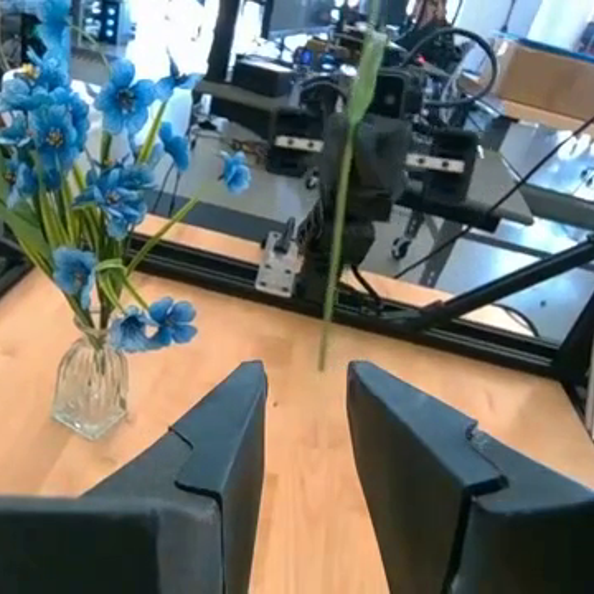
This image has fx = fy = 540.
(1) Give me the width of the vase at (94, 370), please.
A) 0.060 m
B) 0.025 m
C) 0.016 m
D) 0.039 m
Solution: A)
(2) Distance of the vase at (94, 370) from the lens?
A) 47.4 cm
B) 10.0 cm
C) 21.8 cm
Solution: A)
